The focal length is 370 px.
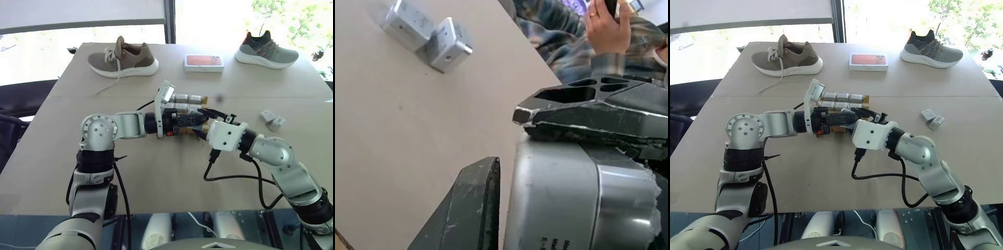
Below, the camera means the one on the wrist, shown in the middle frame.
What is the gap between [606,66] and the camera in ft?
2.781

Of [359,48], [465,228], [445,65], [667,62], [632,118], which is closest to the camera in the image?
[465,228]

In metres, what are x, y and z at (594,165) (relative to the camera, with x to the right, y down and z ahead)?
(0.018, 0.008, 0.070)

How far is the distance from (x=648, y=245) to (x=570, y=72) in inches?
34.66

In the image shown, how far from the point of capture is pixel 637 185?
0.215 ft

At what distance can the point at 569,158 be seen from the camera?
72 millimetres

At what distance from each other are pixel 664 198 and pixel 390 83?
10.04 inches

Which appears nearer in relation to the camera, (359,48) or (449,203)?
(449,203)

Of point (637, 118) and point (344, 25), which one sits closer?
point (637, 118)

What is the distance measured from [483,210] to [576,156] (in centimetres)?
2.2

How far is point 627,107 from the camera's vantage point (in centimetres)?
10.0

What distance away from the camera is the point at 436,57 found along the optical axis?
35.4 centimetres

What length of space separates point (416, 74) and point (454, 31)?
0.061 m

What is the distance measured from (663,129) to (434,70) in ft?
0.905

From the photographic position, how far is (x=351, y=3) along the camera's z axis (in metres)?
0.312

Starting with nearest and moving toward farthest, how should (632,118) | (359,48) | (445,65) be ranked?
(632,118) → (359,48) → (445,65)

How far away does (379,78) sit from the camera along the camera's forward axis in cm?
28.7

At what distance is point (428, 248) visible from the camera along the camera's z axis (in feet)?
0.210

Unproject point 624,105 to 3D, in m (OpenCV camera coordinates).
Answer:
(0.034, -0.005, 0.101)

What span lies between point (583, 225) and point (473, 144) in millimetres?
278

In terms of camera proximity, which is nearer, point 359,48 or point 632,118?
point 632,118

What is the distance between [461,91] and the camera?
37.0 centimetres

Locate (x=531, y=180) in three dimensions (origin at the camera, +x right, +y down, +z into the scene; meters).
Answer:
(0.006, 0.010, 0.067)
